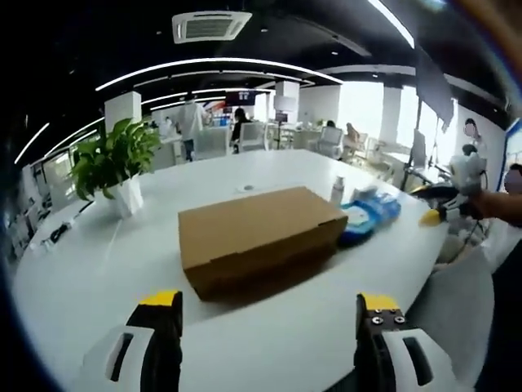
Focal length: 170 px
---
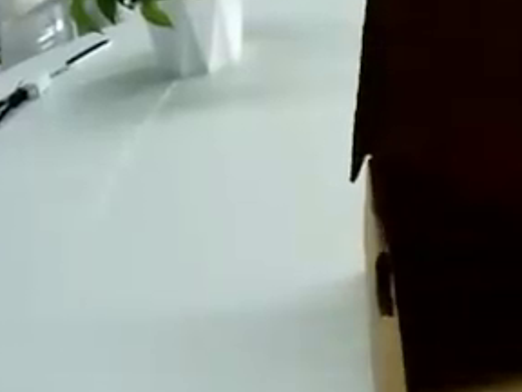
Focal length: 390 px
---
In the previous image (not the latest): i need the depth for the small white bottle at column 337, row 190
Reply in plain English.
I'd estimate 44.6 cm.

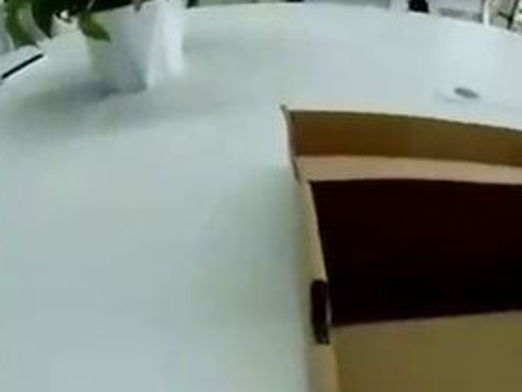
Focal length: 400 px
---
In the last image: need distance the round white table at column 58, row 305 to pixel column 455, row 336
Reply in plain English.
About 27.1 cm.

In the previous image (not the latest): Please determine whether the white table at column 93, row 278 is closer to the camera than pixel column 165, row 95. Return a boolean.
True

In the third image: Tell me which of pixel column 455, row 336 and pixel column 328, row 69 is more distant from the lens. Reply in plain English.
Probably pixel column 328, row 69.

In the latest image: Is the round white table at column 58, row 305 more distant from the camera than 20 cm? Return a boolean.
True

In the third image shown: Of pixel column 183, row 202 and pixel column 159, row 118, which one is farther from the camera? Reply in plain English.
Pixel column 159, row 118 is more distant.

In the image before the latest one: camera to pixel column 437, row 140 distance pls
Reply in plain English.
It's roughly 17.4 cm from the lens.

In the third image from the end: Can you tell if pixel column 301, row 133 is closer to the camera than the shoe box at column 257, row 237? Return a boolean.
False

